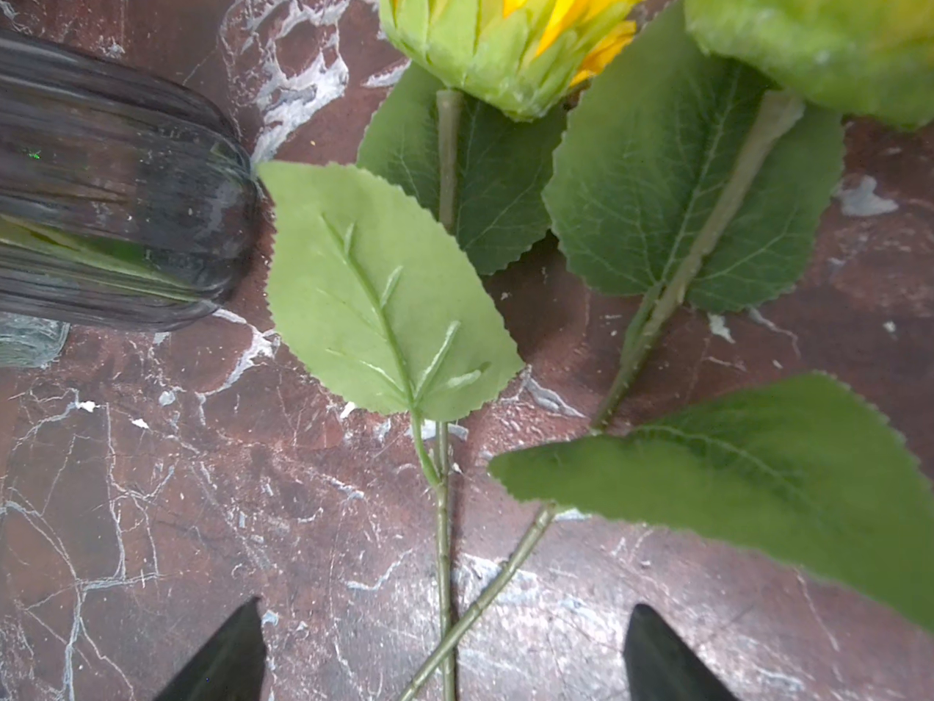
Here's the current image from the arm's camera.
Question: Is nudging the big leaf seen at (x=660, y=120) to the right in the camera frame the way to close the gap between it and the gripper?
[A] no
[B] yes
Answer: A

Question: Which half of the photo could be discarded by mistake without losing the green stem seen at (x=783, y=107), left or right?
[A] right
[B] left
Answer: B

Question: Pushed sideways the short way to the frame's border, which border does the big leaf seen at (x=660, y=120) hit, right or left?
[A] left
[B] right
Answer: B

